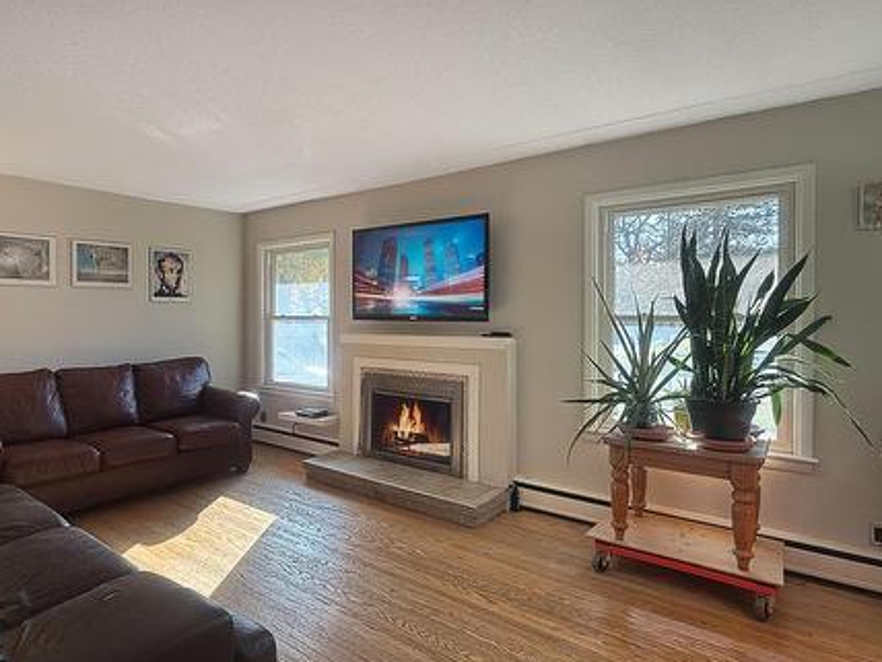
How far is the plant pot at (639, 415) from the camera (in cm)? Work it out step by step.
Endpoints: (620, 418), (658, 418)
Real size ≈ 18.5 cm
Size in pixels = 658 − 620 = 38 px
Focal length ≈ 560 px
Distance = focal length × real size ÷ size in pixels = 560 × 18.5 ÷ 38 = 272.6 cm
